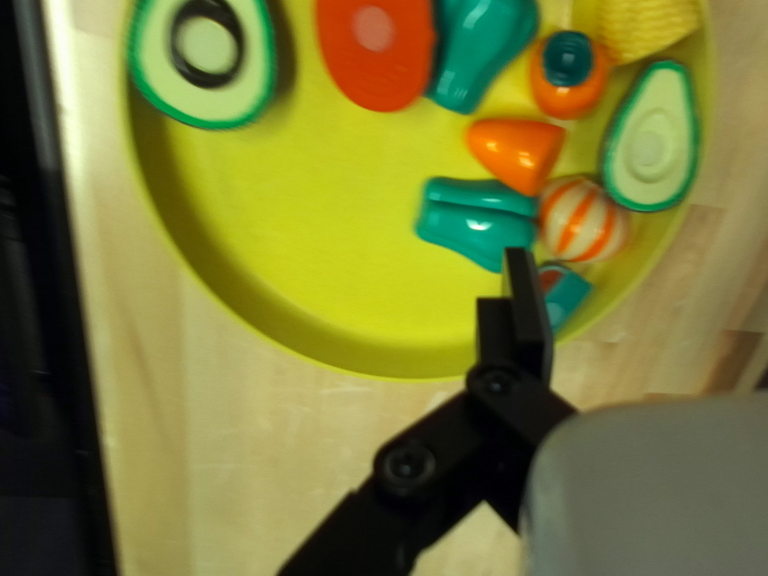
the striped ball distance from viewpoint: 26.9 cm
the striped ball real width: 4.4 cm
